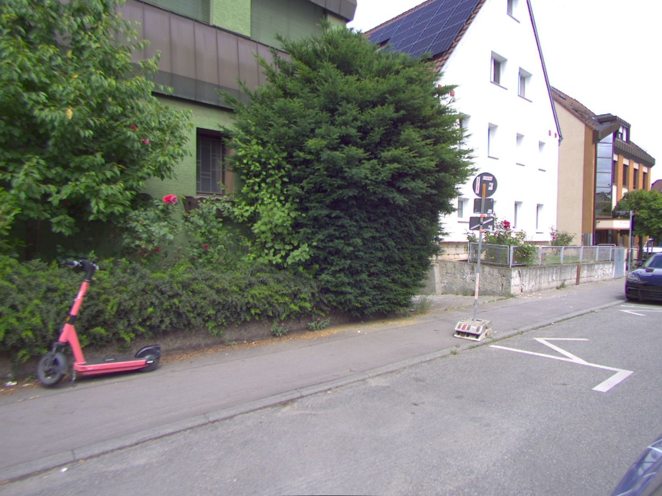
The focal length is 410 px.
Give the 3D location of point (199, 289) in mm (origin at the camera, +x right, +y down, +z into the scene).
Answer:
(-1753, 528, 5484)

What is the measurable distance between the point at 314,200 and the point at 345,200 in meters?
0.51

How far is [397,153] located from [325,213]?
1.42 meters

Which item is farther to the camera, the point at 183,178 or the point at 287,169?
the point at 183,178

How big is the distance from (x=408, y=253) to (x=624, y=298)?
26.3 ft

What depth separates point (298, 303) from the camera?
21.0 feet

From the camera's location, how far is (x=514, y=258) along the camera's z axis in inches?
483

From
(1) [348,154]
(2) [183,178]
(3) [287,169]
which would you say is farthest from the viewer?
(2) [183,178]

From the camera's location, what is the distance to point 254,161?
6858mm

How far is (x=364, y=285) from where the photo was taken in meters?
6.99

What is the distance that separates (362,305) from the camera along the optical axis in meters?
7.31

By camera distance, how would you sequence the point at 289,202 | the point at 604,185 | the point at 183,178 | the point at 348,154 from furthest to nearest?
the point at 604,185 → the point at 183,178 → the point at 289,202 → the point at 348,154

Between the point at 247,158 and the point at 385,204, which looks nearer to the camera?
the point at 247,158

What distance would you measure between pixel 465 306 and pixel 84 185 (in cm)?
781

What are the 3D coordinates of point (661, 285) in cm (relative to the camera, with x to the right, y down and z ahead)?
(873, 96, 1086)

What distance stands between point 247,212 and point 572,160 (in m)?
24.2

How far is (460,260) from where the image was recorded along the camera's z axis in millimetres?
12755

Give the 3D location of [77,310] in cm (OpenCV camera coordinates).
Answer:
(-257, 61, 416)

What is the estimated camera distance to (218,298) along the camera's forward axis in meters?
5.55

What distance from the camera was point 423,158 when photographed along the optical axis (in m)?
6.67

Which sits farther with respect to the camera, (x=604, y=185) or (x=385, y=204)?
(x=604, y=185)

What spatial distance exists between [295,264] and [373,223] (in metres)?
1.44

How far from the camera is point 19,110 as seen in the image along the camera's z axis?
4.85 m
